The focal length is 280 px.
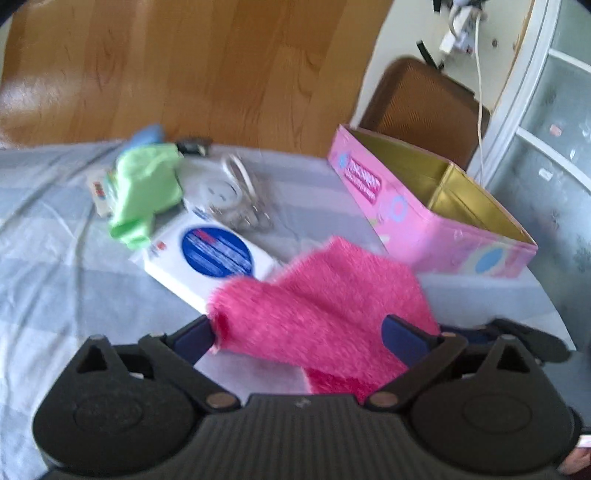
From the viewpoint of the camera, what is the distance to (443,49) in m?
0.397

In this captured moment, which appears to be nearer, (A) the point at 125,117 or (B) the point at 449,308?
(B) the point at 449,308

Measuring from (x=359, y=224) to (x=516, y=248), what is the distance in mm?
229

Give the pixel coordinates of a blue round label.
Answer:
(211, 255)

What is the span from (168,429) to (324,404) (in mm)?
37

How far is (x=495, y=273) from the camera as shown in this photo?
321 mm

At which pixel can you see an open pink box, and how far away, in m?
[436,222], 0.235 m

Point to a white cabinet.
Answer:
(547,122)

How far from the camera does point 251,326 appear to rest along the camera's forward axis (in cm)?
14.5

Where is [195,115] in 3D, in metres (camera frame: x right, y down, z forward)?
(-0.179, -0.225, 0.386)

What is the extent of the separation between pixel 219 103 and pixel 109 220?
0.290 metres

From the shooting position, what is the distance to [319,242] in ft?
0.906

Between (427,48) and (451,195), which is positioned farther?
(451,195)

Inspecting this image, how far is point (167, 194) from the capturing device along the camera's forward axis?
0.746 ft

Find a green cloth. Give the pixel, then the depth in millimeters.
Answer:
[144, 185], 205 millimeters

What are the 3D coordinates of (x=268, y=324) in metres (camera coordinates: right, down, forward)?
(-0.020, 0.039, 0.147)

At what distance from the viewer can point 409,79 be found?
431mm

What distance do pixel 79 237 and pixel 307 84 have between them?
0.420m

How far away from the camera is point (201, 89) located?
0.362m

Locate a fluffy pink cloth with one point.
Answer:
(325, 314)

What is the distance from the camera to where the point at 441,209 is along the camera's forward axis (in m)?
0.508

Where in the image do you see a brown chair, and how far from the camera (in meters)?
(425, 96), 0.461 meters

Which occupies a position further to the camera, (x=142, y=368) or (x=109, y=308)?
(x=109, y=308)
